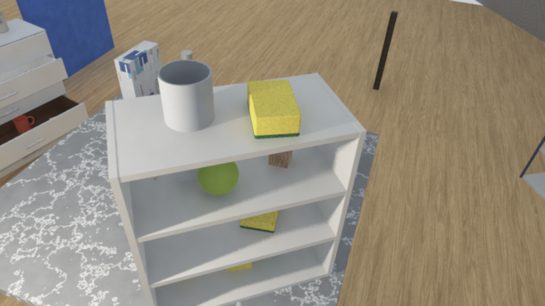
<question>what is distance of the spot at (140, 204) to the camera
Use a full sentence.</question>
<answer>The z-distance from the camera to the spot at (140, 204) is 688 mm.</answer>
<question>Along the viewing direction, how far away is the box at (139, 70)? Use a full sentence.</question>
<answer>From the lens, the box at (139, 70) is about 1277 mm away.</answer>
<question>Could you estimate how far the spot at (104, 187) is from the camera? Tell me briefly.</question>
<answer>The depth of the spot at (104, 187) is 1102 mm.</answer>
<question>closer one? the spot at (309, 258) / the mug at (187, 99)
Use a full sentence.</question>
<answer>Of the spot at (309, 258) and the mug at (187, 99), the shallower in depth is the mug at (187, 99).</answer>
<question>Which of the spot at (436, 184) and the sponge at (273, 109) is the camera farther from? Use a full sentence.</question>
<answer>Of the spot at (436, 184) and the sponge at (273, 109), the more distant from the viewpoint is the spot at (436, 184).</answer>
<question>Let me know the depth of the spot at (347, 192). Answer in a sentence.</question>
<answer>The distance between the camera and the spot at (347, 192) comes out to 740 mm.</answer>
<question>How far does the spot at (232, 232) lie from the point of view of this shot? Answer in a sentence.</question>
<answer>The distance between the camera and the spot at (232, 232) comes out to 821 mm.</answer>
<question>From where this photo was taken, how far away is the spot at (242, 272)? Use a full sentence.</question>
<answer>The spot at (242, 272) has a depth from the camera of 905 mm.</answer>
